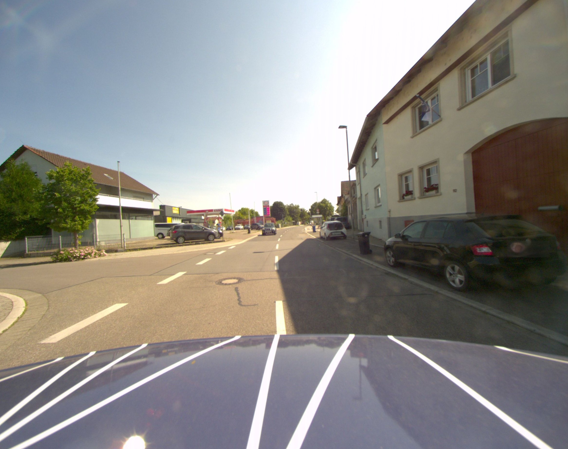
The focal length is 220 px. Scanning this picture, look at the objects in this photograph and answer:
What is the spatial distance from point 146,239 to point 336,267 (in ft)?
80.2

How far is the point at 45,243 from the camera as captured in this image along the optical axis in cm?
1915

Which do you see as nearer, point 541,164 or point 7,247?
point 541,164

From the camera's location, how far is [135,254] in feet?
48.0

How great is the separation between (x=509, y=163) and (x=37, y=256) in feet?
86.2

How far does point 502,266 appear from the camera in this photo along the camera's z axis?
390cm

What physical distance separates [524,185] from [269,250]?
10.6m

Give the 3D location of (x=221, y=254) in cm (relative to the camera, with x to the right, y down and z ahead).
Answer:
(-361, 173, 1257)

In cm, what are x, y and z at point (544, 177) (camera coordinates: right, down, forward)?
(655, -117, 579)

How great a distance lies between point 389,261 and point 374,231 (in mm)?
10043

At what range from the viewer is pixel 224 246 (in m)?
17.3

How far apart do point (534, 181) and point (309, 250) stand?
9.12 metres

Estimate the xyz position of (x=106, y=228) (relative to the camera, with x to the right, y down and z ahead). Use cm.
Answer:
(-1648, 35, 1984)

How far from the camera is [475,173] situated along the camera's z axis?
24.8 feet

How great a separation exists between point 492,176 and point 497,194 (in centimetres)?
57

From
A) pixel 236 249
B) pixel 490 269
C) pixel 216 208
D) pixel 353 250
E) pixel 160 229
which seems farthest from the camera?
pixel 216 208

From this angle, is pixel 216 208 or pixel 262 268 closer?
pixel 262 268

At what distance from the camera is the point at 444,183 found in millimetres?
8457

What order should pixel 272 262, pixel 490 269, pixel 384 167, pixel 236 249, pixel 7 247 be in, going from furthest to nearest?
pixel 7 247 → pixel 236 249 → pixel 384 167 → pixel 272 262 → pixel 490 269

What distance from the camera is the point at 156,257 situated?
12.7 metres

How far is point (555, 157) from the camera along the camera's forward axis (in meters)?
5.56

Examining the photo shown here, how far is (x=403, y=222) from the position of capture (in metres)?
10.9

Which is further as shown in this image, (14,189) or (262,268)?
(14,189)
